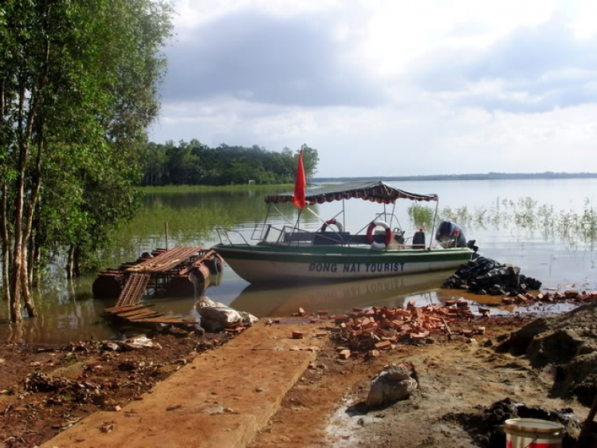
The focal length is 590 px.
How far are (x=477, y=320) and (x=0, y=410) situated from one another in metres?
7.90

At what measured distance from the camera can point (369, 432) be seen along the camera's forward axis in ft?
16.9

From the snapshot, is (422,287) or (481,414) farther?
(422,287)

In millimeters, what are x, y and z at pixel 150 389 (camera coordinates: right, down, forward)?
(-1664, 1857, 6659)

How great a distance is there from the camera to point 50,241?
1507 centimetres

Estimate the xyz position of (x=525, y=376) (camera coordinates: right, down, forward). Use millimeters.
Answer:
(2405, 1616, 6283)

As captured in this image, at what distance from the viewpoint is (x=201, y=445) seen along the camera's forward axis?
4.85 metres

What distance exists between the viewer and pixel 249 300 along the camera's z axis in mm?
14609

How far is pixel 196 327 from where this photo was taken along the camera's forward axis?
1023cm

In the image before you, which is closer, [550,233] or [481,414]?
[481,414]

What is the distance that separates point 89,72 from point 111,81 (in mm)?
1185

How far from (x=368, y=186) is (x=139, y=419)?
1295cm

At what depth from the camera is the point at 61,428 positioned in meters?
5.71

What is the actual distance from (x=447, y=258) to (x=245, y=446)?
1425cm

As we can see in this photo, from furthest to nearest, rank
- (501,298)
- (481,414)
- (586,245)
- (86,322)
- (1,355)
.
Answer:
(586,245) → (501,298) → (86,322) → (1,355) → (481,414)

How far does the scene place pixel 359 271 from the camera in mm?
16814

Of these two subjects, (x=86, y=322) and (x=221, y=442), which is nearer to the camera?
(x=221, y=442)

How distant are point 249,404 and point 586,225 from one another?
2726cm

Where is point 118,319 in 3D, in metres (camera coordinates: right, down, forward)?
(-3.51, 1.86, 11.56)

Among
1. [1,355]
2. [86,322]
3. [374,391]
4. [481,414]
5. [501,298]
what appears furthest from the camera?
[501,298]

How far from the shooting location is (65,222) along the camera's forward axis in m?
12.8

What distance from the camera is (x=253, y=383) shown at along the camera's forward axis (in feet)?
21.7

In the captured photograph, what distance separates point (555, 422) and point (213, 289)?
12810 mm
